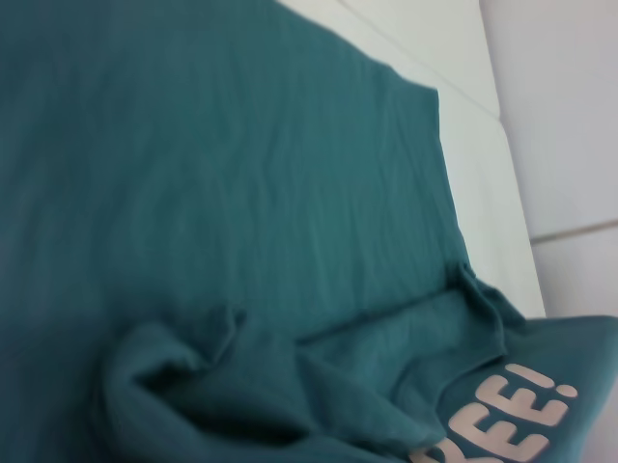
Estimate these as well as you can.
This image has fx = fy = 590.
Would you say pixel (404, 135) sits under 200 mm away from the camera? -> no
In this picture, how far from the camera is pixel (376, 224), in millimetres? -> ~484 mm
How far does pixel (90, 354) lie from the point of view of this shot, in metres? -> ~0.251 m
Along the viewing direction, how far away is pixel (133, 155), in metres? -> ~0.290 m
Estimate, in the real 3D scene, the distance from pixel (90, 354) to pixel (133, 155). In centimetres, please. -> ~9.8 cm
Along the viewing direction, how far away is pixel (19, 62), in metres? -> ~0.254 m
